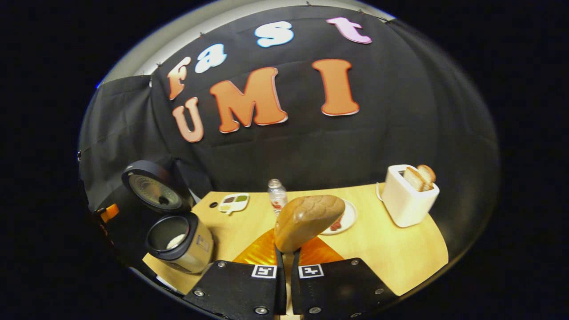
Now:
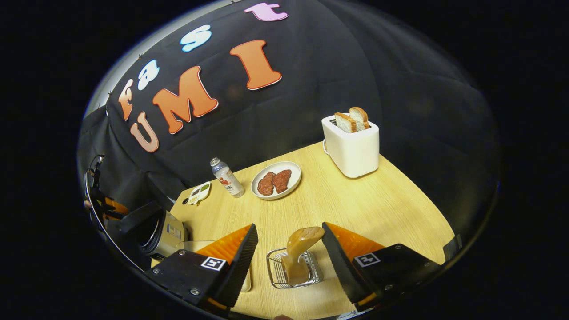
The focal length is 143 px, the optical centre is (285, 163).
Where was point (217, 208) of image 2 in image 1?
[254, 227]
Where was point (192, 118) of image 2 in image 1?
[252, 124]
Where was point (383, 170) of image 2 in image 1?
[425, 224]
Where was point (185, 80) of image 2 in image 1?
[256, 79]
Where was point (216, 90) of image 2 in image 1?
[288, 102]
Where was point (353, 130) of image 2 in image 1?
[421, 188]
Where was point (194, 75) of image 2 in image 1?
[267, 77]
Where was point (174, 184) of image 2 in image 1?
[202, 180]
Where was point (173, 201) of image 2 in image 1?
[196, 198]
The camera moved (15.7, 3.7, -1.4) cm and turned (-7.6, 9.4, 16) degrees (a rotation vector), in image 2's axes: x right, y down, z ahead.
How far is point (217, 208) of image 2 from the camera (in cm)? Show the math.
Match in image 1: (254, 227)
Lens distortion: too large to triangulate
Depth ≈ 52.9 cm
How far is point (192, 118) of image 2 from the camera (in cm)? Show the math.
Match in image 1: (252, 124)
Lens distortion: too large to triangulate
Depth ≈ 59.6 cm
